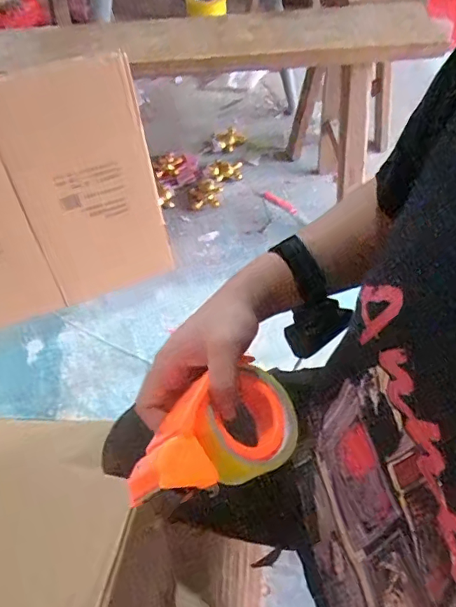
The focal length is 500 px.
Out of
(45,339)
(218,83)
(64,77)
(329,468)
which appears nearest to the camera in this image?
(329,468)

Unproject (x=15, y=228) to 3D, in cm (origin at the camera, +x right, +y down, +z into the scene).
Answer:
(-43.0, -15.2, 101.1)

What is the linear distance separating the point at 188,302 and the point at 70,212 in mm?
322

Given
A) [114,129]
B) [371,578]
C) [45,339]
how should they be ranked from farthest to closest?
[45,339], [114,129], [371,578]

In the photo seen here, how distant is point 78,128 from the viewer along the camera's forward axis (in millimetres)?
939

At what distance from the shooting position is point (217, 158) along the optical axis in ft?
4.732

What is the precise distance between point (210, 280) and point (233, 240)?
0.140m

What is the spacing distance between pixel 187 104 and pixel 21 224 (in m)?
0.758

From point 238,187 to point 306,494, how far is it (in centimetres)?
107.3

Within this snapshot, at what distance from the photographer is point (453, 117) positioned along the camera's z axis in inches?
14.26

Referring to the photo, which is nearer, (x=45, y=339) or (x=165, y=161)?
(x=45, y=339)

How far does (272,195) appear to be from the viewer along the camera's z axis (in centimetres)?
137.0

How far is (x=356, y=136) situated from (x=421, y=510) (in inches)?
37.38

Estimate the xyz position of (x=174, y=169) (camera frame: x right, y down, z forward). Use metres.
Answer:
(-0.151, -0.379, 1.397)

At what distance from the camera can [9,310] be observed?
1140 millimetres

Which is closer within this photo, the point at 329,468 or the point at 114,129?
the point at 329,468

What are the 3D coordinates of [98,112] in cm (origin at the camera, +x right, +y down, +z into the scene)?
(-24.8, -36.6, 94.6)

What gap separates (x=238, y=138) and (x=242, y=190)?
0.738ft

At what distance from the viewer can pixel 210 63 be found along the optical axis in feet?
2.954

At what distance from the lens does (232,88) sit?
1.638 m

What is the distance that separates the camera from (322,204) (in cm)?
130.2

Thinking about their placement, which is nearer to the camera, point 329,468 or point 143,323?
point 329,468

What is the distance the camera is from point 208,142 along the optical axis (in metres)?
1.497
